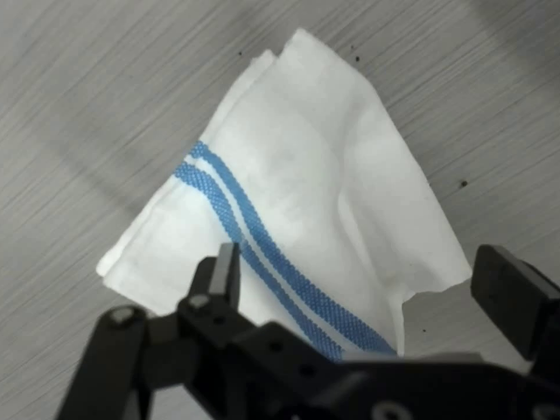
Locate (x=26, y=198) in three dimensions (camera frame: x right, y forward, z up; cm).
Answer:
(-13.2, 22.1, 0.6)

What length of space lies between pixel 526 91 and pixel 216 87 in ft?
0.468

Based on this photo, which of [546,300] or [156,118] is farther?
[156,118]

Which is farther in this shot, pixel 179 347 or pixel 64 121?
pixel 64 121

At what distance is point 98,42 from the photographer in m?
0.183

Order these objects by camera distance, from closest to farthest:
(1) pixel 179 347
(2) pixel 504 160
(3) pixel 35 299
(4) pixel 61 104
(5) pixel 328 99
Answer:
(1) pixel 179 347 → (5) pixel 328 99 → (4) pixel 61 104 → (2) pixel 504 160 → (3) pixel 35 299

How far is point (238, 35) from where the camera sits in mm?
184

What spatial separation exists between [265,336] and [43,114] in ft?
0.545

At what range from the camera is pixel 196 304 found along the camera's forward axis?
110 millimetres

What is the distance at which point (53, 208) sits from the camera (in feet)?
0.739

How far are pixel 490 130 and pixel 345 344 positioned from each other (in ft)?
0.406

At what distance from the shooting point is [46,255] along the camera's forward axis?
24.2 cm

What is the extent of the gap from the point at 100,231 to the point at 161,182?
0.048m

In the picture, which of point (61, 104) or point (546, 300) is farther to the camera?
point (61, 104)

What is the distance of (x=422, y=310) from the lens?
10.86 inches

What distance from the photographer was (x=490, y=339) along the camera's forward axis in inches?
11.46

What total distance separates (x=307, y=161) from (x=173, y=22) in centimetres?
8.1

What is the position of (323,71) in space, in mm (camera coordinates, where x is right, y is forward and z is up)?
(17, 170, 55)

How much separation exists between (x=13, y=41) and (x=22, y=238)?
0.106 meters

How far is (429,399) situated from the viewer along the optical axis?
0.085 m

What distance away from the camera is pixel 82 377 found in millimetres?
85

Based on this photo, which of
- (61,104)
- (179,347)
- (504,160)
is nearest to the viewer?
(179,347)

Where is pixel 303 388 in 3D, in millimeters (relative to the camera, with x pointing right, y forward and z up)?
(4, 80, -33)
